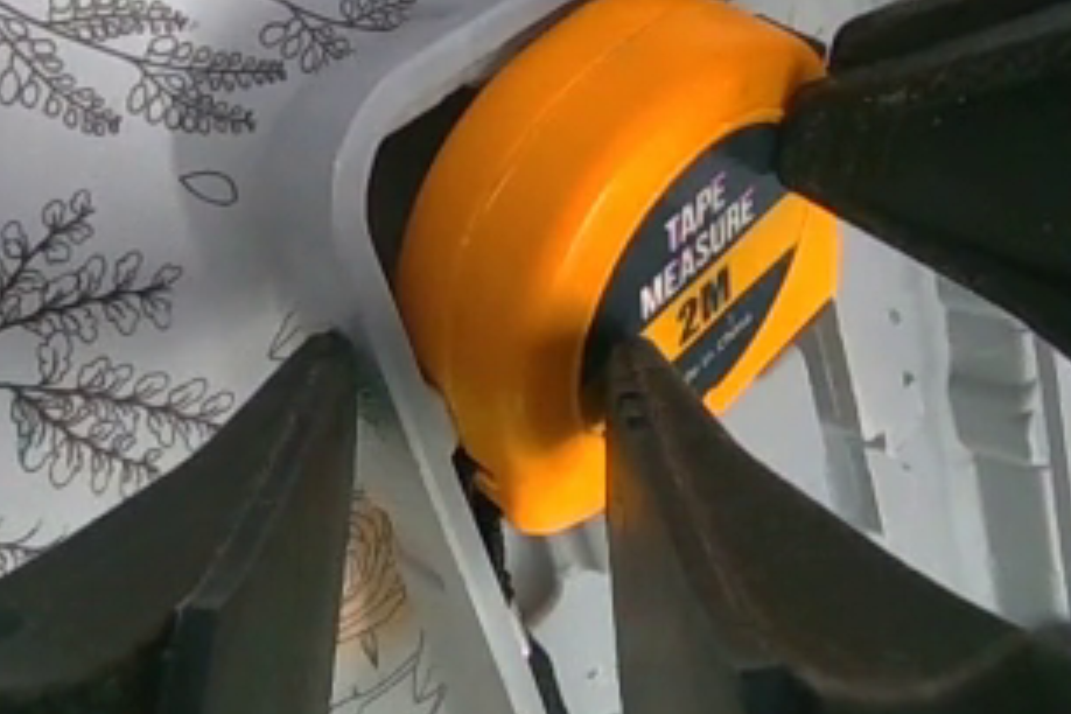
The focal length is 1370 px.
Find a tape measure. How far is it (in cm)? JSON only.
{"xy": [607, 204], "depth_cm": 13.3}
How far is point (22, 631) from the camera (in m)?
0.072
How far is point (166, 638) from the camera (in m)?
0.070
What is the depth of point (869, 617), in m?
0.075
